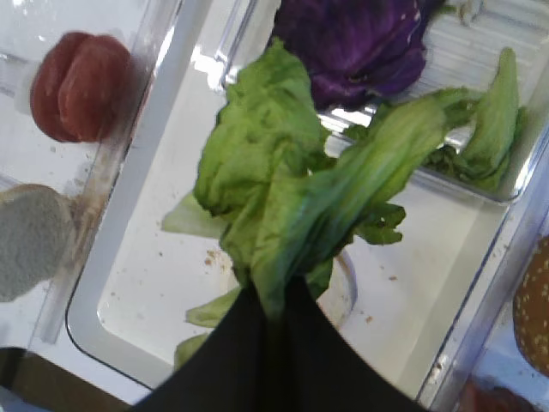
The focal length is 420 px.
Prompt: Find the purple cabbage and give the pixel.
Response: (360,44)

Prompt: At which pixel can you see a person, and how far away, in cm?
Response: no person in view

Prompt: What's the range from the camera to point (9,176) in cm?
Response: 35.3cm

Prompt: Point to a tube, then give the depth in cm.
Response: not in frame

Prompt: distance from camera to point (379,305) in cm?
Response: 29.5cm

